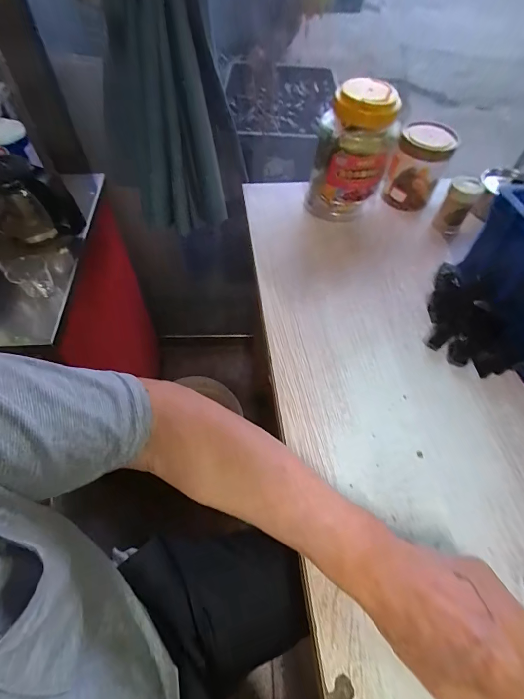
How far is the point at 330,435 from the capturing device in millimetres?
368

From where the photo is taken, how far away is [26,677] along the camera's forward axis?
197mm

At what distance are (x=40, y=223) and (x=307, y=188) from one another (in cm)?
44.8

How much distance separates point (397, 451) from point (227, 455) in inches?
7.47

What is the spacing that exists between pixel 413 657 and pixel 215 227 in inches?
31.73

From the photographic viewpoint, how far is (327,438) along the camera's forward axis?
365 millimetres

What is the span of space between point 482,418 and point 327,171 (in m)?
0.40

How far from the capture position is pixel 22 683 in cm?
19.4

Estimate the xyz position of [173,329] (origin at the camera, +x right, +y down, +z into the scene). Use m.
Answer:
(-0.310, -0.070, 1.217)

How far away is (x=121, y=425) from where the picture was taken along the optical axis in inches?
9.99

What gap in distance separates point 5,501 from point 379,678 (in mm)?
298

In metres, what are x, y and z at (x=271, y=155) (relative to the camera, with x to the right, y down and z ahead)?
(0.030, -0.605, 1.079)

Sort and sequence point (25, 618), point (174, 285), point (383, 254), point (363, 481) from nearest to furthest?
point (25, 618) < point (363, 481) < point (383, 254) < point (174, 285)

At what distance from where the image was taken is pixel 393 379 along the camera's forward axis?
41.0 centimetres

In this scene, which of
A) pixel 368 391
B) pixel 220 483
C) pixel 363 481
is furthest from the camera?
pixel 368 391

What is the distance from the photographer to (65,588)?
0.25m

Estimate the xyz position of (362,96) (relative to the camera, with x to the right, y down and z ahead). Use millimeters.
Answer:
(128, -322, 440)

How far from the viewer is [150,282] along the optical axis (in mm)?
1045

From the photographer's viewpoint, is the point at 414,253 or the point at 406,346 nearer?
the point at 406,346

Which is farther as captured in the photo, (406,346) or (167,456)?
(406,346)

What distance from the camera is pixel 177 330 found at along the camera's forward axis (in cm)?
122.3

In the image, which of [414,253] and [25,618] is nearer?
[25,618]

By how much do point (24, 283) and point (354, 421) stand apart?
485 millimetres
